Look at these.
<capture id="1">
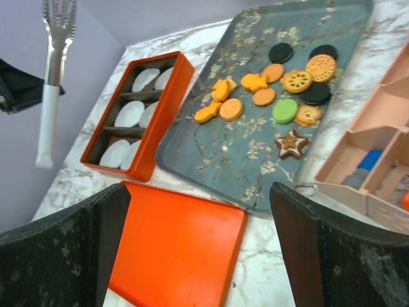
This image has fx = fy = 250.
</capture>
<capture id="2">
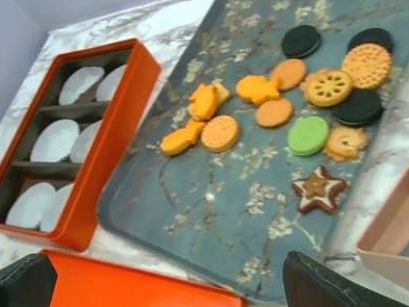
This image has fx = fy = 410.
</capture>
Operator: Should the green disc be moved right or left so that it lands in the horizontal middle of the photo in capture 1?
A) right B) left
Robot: B
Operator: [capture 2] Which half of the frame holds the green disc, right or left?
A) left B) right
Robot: B
